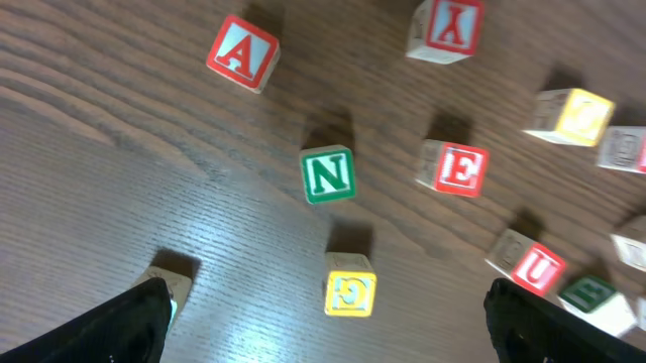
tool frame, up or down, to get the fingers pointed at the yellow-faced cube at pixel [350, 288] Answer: down
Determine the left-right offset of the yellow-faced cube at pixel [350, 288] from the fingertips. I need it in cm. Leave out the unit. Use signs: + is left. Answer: -1.7
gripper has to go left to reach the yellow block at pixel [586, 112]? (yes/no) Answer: no
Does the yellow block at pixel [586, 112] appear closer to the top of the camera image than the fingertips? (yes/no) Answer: yes
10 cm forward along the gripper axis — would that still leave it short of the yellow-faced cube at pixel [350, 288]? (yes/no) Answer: no
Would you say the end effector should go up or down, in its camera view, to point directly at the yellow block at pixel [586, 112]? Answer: up
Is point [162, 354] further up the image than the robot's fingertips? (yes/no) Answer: no
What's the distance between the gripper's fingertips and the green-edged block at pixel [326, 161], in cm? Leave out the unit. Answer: 10.4
